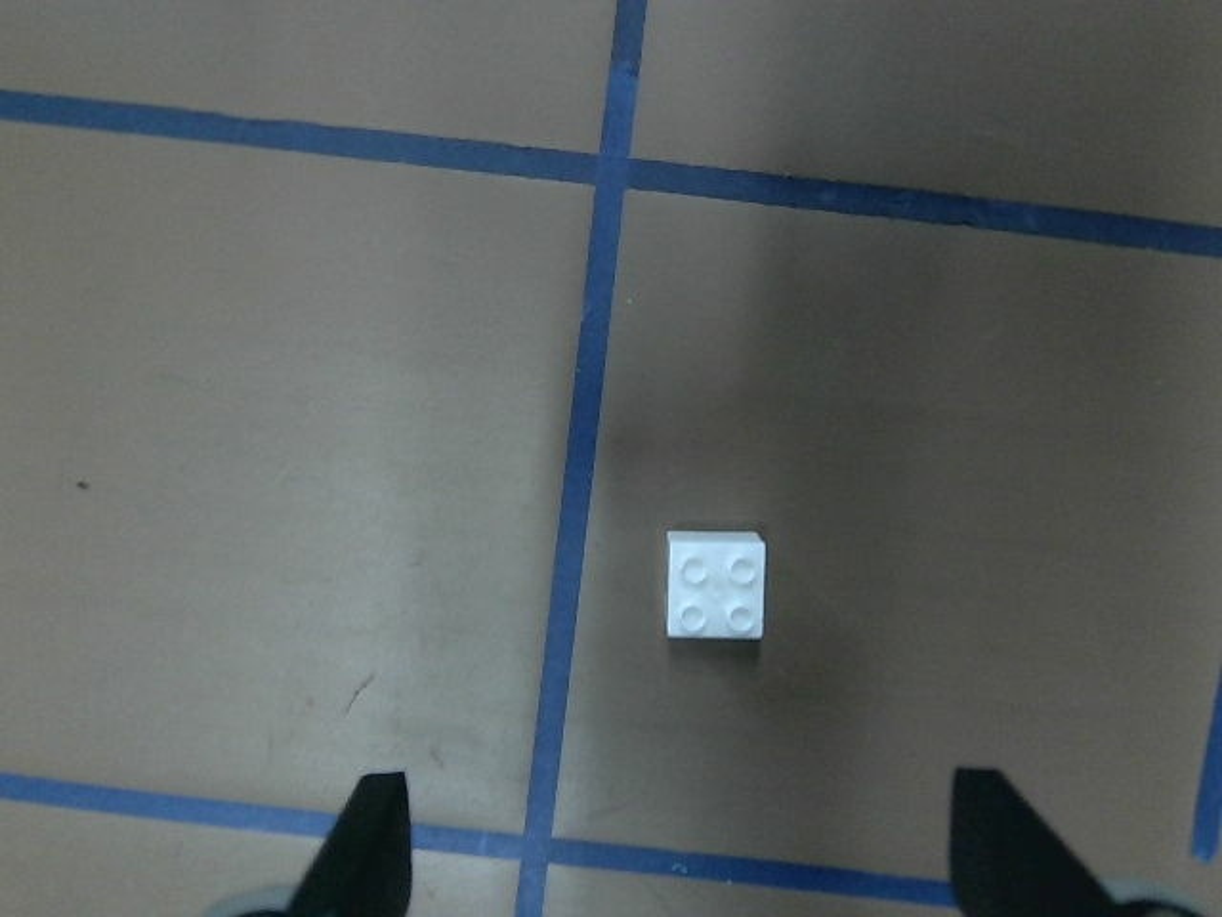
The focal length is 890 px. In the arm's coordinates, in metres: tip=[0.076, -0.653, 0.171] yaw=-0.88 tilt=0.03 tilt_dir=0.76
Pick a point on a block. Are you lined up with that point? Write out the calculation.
Block: pixel (715, 568)
Where the gripper would land: (655, 586)
Gap right in the image ≈ 0.020 m
Gap up in the image ≈ 0.010 m
Image right, in the arm's axes = (cos(yaw), sin(yaw)) = (cos(-0.88), sin(-0.88)) = (0.637, -0.771)
Image up, in the arm's axes = (-sin(yaw), cos(yaw)) = (0.771, 0.637)
Move = gap right × image right + gap up × image up = 0.020 × (0.637, -0.771) + 0.010 × (0.771, 0.637) = (0.020, -0.009) m
New position = tip + move = (0.076, -0.653) + (0.020, -0.009) = (0.096, -0.662) m
Distance to move = √(0.020² + (-0.009)²) = 0.022 m
Lined up (within 0.02 m)? 0.022 ≥ 0.02, so no
